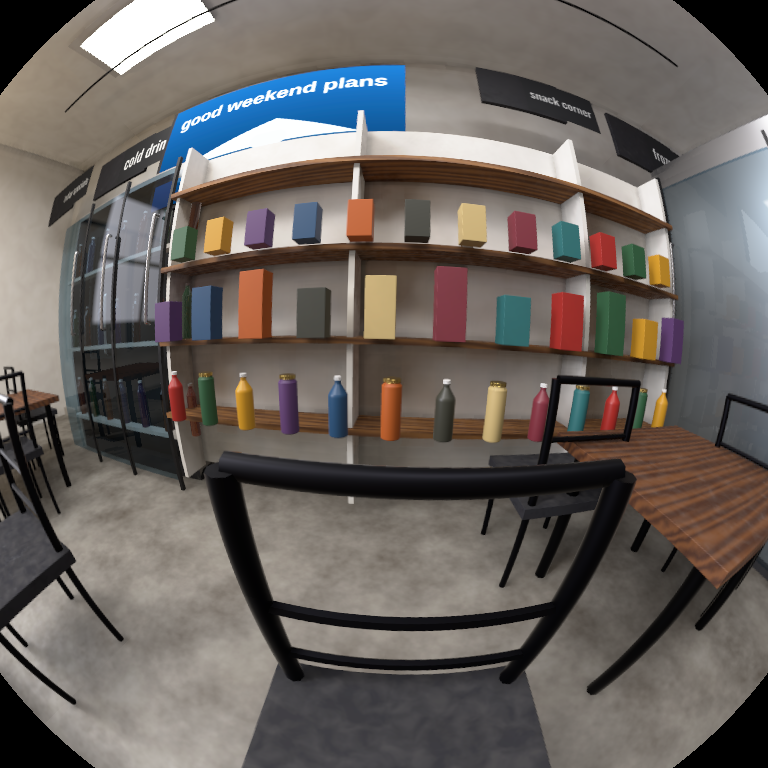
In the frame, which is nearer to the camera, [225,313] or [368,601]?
[368,601]

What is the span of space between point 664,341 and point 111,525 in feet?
11.622

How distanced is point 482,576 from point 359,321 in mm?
1446

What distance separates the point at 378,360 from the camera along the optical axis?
158.6 centimetres

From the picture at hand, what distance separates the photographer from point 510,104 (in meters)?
1.249

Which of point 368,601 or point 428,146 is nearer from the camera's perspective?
point 368,601

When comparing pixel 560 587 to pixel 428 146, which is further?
pixel 428 146

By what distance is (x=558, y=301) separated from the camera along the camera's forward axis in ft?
3.795

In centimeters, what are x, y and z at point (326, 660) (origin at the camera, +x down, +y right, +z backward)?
(42.1, -8.7, -29.2)

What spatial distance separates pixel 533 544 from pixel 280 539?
4.473 ft

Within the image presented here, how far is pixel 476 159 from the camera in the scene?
4.316 ft

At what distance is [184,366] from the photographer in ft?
5.144

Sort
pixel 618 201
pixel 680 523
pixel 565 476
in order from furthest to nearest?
1. pixel 618 201
2. pixel 680 523
3. pixel 565 476

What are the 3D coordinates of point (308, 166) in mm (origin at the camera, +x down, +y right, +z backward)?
(-1131, -392, -1175)

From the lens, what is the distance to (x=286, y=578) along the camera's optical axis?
1055mm

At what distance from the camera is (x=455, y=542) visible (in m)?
1.351

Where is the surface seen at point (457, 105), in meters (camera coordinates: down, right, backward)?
(-2.599, 0.686, -1.748)

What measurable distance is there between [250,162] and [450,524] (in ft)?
8.530

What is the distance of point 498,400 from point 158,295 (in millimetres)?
1992

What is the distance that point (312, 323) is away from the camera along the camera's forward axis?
1.202 meters

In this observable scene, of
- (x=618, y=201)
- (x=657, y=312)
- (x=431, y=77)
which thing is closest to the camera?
(x=618, y=201)

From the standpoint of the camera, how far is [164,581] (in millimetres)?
836

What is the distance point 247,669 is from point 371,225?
5.879 ft
